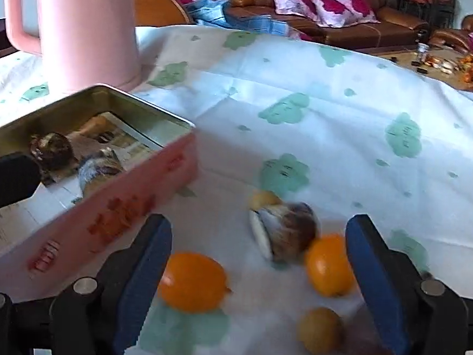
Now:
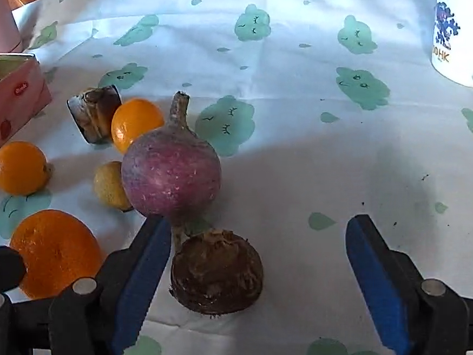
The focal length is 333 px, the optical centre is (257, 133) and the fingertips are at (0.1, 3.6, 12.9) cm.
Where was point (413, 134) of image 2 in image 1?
out of view
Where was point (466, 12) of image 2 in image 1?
out of view
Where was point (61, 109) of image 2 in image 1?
[217, 197]
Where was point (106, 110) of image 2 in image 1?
[301, 237]
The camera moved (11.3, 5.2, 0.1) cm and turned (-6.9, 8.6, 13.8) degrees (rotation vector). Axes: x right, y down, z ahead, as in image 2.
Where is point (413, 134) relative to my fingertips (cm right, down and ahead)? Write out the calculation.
In image 1: out of view, so can't triangulate
Depth ≈ 21.7 cm
Right of the camera ≈ 11.1 cm
Down from the camera ≈ 0.1 cm
Offset = (right, down, depth) - fingertips = (11.1, 0.1, 21.7) - (0.1, 3.6, 12.9) = (11.0, -3.5, 8.8) cm
Between the fingers? no
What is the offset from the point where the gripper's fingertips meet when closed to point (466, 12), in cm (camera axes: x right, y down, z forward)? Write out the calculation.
In image 1: out of view, so can't triangulate
Depth ≈ 23.6 cm
Right of the camera ≈ 18.4 cm
Down from the camera ≈ -10.6 cm
Offset = (right, down, depth) - fingertips = (18.4, -10.6, 23.6) - (0.1, 3.6, 12.9) = (18.3, -14.2, 10.7) cm
Between the fingers? no
